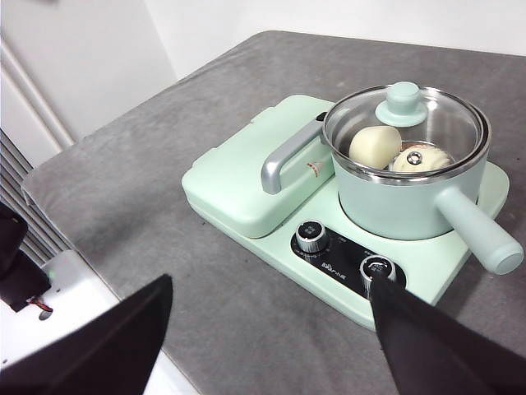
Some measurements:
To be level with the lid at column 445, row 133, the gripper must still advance 29.4 cm.
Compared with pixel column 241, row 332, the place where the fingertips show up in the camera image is higher.
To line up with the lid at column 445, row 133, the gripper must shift right.
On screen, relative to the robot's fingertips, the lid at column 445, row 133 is higher.
